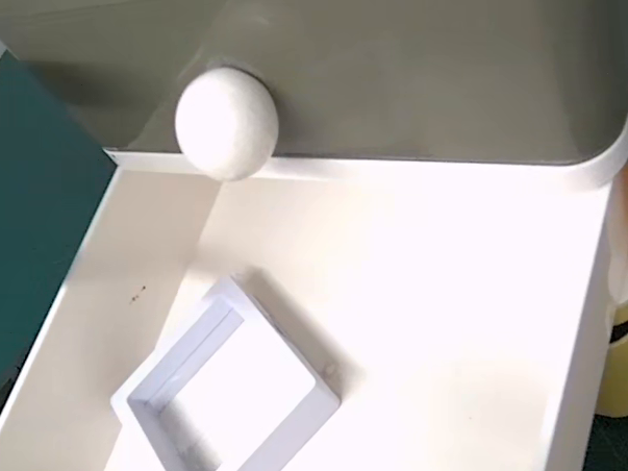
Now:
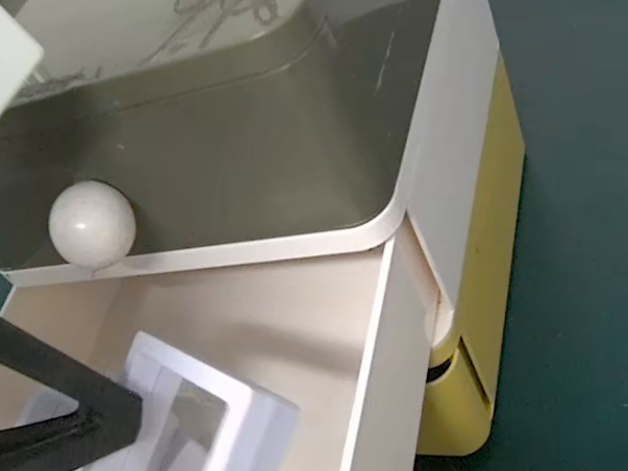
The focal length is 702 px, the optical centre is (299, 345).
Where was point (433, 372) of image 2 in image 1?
[616, 332]
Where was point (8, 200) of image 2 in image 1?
[130, 75]
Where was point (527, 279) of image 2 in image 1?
out of view
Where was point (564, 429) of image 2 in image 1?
out of view
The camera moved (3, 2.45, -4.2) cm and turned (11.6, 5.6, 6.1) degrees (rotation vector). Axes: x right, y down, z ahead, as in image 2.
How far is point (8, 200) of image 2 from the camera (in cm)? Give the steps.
In image 1: (130, 75)
Lens distortion: small, but non-square pixels can throw off triangulation
Depth ≈ 26.5 cm
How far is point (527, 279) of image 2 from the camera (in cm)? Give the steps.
In image 1: out of view, so can't triangulate
Depth ≈ 38.2 cm
